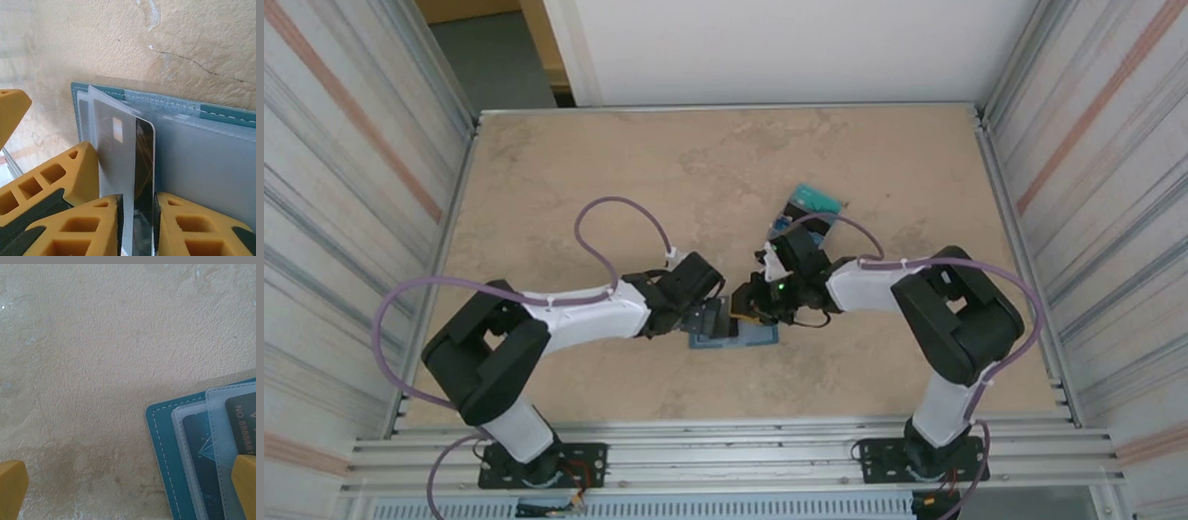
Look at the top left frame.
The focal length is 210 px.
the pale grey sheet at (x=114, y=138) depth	10.7 cm
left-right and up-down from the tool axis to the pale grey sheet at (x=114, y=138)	1.2 cm to the left, 1.9 cm up
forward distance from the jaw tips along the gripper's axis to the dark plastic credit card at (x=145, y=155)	0.5 cm
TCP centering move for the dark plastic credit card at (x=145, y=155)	0.3 cm to the right, 2.2 cm up
